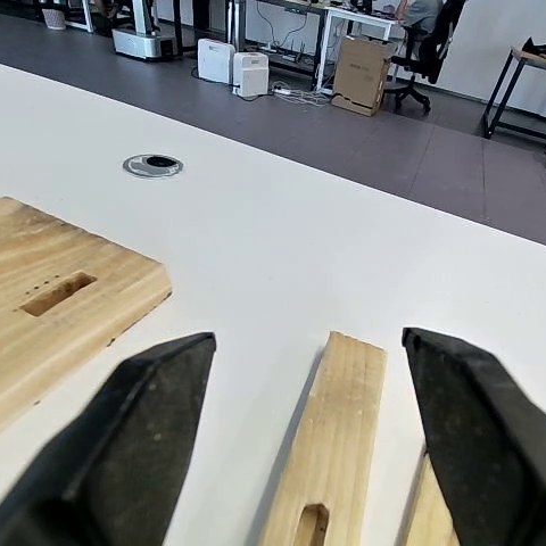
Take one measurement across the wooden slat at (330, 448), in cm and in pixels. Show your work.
True span ≈ 3.2 cm
Edges: (295, 437), (370, 462)
Span in the image = √((370 − 295)² + (462 − 437)²) = 79 px
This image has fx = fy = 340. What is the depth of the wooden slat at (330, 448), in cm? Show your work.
Depth = focal length × true span ÷ span in the image = 340 × 3.2 ÷ 79 = 13.8 cm
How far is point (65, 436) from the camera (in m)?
0.056
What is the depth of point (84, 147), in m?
0.363
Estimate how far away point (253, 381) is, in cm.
19.2
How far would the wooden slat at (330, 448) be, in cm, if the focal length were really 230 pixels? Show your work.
Depth = focal length × true span ÷ span in the image = 230 × 3.2 ÷ 79 = 9.3 cm
